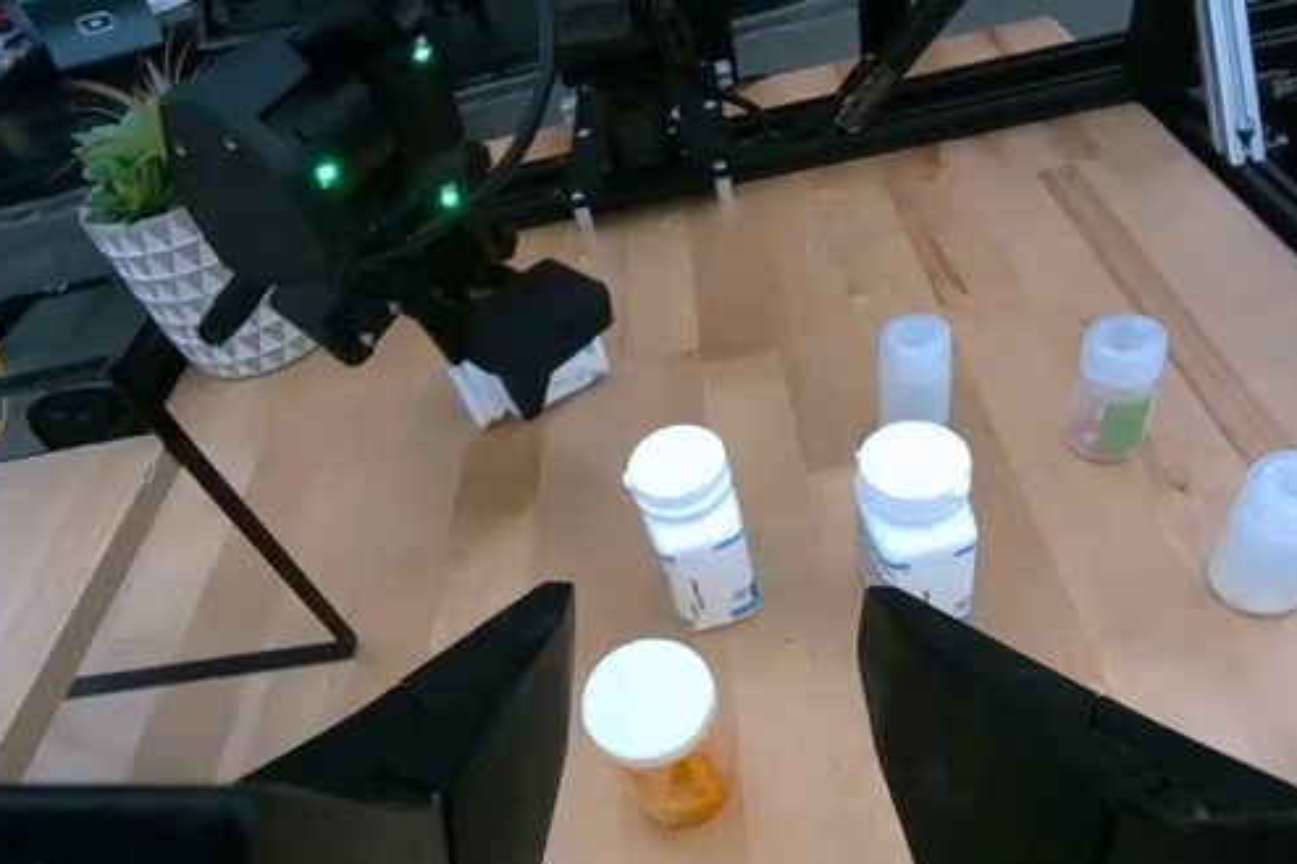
If detections are sorted by top-left-origin y in descending order, which comes first, the white cap at pixel (647, 699) or the white bottle at pixel (676, 476)?
The white cap.
If the picture loses rows of pixels from its top, does the white bottle at pixel (676, 476) outlast the white cap at pixel (647, 699)?
No.
